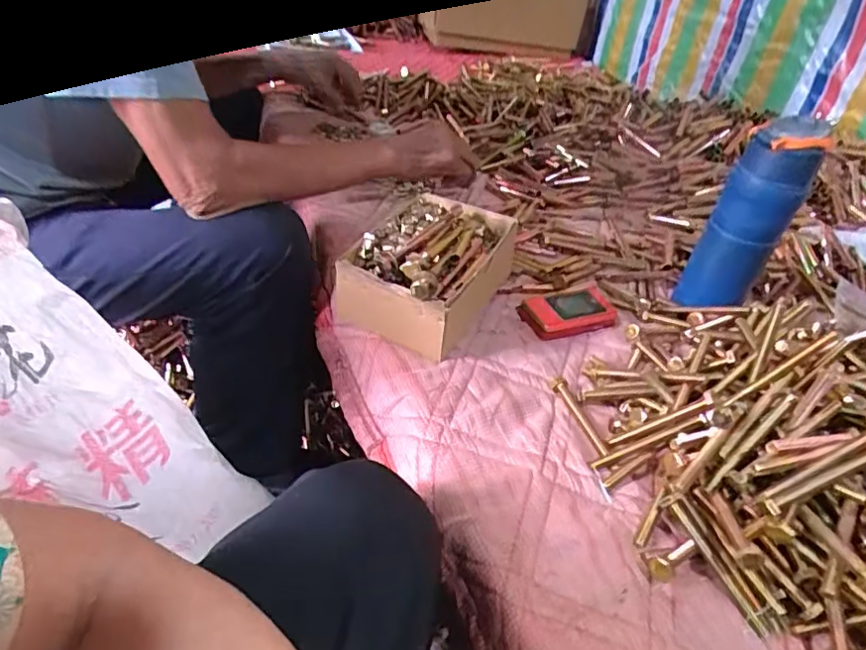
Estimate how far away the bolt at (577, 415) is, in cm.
53.6
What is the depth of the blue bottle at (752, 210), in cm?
63.4
